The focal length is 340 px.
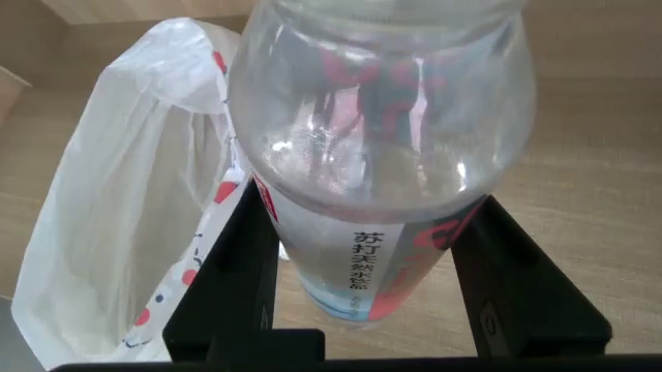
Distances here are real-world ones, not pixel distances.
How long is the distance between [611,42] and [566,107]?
10.3 cm

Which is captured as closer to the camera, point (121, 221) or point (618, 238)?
point (618, 238)

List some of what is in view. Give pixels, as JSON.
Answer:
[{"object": "label", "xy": [373, 248]}]

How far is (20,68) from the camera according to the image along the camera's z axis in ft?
1.86

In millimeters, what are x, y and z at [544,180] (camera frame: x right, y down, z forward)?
(210, -6, 329)

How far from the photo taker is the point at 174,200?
41.2cm

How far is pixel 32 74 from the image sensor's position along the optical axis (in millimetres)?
583

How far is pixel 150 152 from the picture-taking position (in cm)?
42.0

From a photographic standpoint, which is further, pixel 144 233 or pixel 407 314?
pixel 144 233

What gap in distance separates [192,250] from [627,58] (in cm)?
49.2

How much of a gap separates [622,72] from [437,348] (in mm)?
350

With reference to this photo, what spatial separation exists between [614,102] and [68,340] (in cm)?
58.4

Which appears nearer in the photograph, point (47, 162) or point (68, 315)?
point (68, 315)

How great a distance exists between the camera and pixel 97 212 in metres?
0.36

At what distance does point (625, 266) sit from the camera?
0.28 meters

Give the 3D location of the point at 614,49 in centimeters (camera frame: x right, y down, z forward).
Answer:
(31.6, -15.3, 37.2)

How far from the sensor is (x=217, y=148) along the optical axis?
43.3 cm

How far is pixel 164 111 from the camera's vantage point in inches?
16.69
